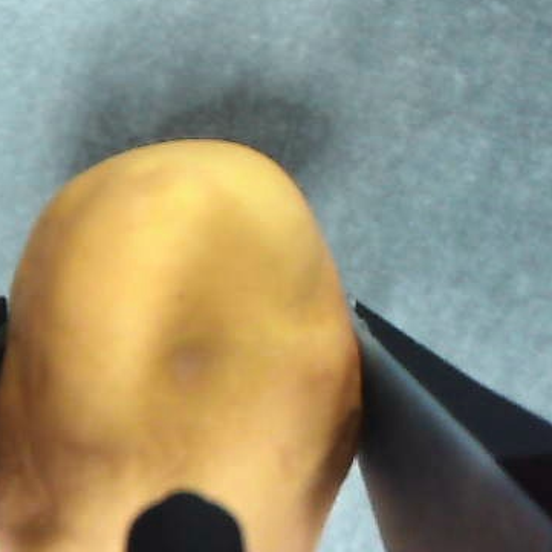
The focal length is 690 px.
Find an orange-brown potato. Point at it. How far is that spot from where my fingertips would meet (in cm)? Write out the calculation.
Where the fingertips would meet: pixel (173, 315), depth ≈ 13.4 cm
Orange-brown potato: pixel (184, 352), depth ≈ 9.0 cm
Ahead = object depth - fingertip depth = 9.0 - 13.4 = -4.4 cm
Right of the fingertips ≈ 0.1 cm
Down from the fingertips ≈ -0.4 cm
Total distance = √(ahead² + right² + down²) = √((-4.4)² + 0.1² + (-0.4)²) = 4.4 cm
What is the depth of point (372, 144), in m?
0.147
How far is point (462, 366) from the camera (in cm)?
15.1
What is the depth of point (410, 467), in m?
0.100
